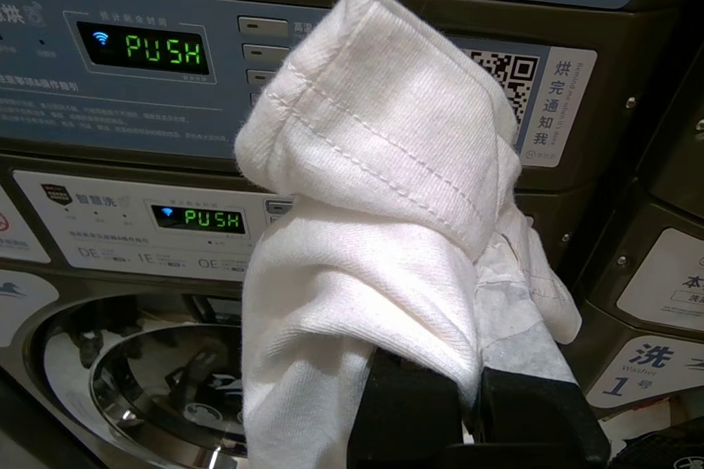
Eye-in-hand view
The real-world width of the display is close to 2.4 cm.
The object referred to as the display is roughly 7.1 cm long.
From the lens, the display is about 25.9 cm away.
